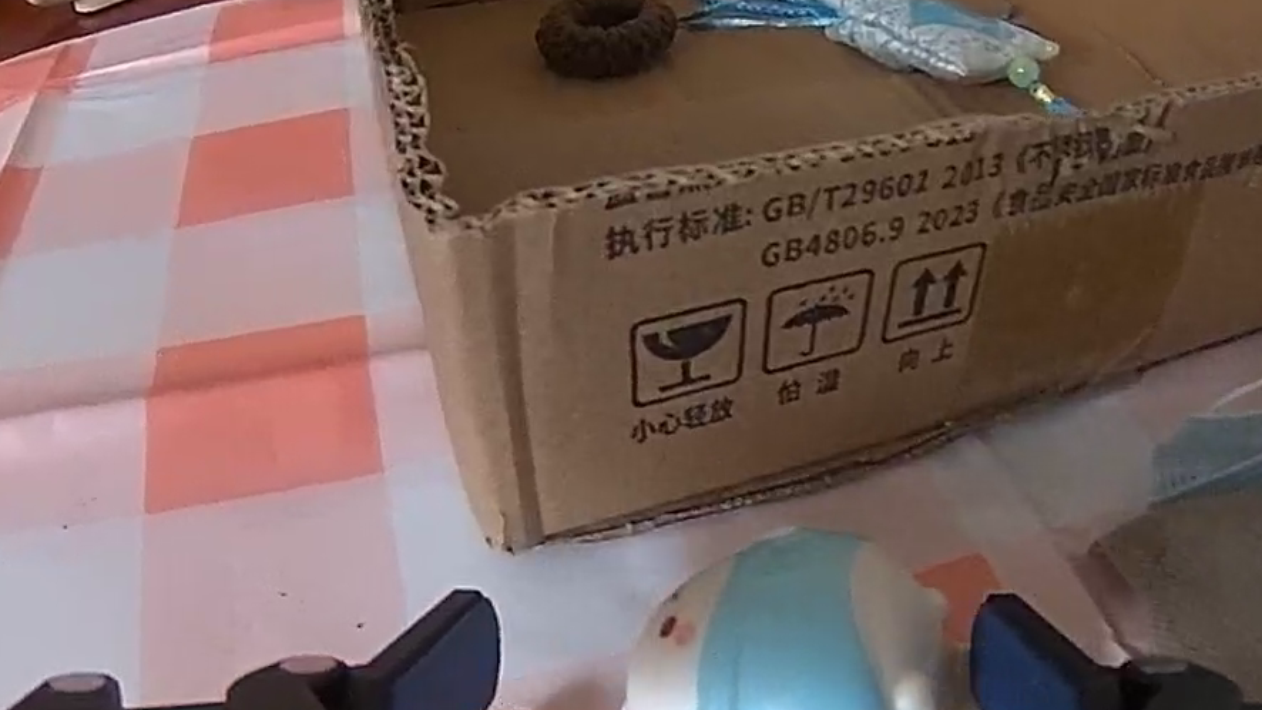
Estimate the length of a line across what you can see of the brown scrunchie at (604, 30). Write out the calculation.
Actual size ≈ 4.5 cm
Opposite edges: (536, 45), (680, 24)
Size in the image = sqrt((680 - 536)^2 + (45 - 24)^2) = 146 px
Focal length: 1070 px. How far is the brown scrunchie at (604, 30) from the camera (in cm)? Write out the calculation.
Distance from the camera = focal length * actual size / size in the image = 1070 * 4.5 / 146 = 33.0 cm
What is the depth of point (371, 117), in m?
0.328
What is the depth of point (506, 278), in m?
0.153
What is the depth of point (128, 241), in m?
0.270
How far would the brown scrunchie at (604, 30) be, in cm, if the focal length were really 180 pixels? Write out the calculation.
Distance from the camera = focal length * actual size / size in the image = 180 * 4.5 / 146 = 5.5 cm
